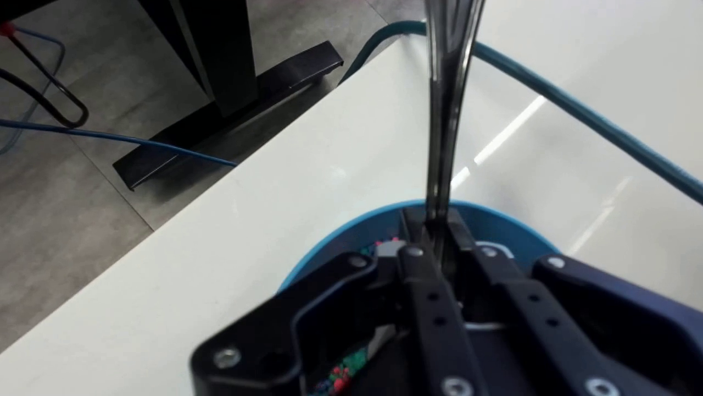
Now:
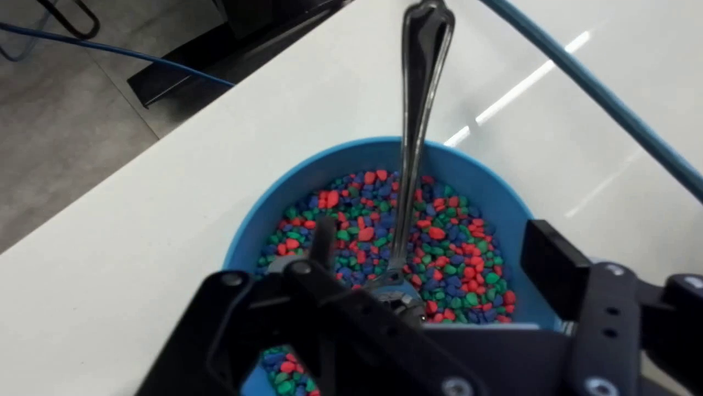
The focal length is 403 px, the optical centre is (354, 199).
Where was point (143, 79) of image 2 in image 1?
[129, 162]
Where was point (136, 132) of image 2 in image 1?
[120, 216]
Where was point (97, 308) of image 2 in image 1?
out of view
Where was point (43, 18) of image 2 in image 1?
[29, 110]
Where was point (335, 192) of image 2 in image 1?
hidden
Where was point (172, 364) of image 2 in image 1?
on the gripper
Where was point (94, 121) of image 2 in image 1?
[77, 208]
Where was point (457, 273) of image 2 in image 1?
hidden
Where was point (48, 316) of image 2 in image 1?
out of view
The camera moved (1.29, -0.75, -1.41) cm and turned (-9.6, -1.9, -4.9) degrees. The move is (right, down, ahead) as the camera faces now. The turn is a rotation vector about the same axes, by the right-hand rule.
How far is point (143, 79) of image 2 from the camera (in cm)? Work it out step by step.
Match in image 1: (129, 162)
Lens distortion: small
Corrected for the turn = (129, 162) rotated by (9.6, 1.9, 4.9) degrees = (146, 74)
Shift in y = 74 - 79 = -5 px, too small to triangulate
Estimated depth: about 92.8 cm
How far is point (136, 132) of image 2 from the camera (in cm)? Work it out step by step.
Match in image 1: (120, 216)
Lens distortion: small
Corrected for the turn = (120, 216) rotated by (9.6, 1.9, 4.9) degrees = (137, 129)
Shift in y = 129 - 132 = -3 px, too small to triangulate
Estimated depth: about 104.5 cm
